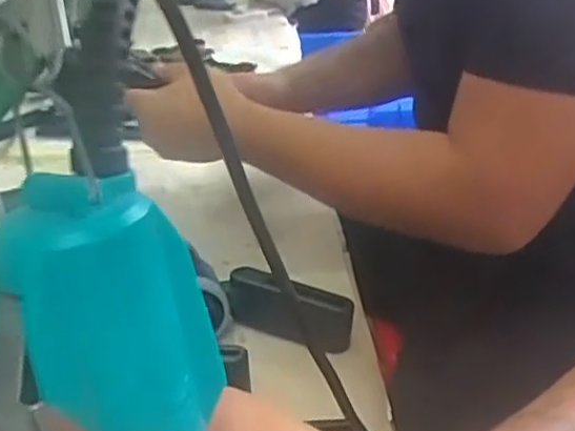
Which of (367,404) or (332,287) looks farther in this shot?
(332,287)

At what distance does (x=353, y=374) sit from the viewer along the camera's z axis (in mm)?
519

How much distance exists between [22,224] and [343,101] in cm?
74.0

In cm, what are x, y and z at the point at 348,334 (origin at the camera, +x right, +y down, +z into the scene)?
(4.6, 9.1, 54.3)

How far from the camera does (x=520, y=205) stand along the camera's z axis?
20.44 inches

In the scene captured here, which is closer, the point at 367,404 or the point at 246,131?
the point at 367,404

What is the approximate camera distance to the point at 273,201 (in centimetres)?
73.4

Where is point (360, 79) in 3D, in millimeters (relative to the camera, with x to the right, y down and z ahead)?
(86, -161, 851)

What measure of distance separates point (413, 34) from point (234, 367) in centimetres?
48.4

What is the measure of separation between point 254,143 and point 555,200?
246 mm

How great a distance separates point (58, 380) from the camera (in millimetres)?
147

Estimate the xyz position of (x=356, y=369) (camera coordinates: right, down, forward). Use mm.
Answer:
(51, 113, 525)

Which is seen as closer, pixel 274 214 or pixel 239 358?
pixel 239 358

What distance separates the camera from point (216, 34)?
155.0 cm

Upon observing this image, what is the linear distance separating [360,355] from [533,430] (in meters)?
0.233

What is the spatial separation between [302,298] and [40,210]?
402 millimetres

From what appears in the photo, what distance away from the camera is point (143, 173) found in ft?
2.660

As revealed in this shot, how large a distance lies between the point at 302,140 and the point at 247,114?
0.052m

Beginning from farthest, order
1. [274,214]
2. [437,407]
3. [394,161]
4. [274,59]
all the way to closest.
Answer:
[274,59]
[274,214]
[437,407]
[394,161]

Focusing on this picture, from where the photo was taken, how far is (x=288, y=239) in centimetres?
71.2

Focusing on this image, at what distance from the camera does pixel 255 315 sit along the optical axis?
0.566 m

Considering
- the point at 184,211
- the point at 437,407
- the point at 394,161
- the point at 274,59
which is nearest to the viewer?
the point at 394,161

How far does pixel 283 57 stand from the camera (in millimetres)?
1568
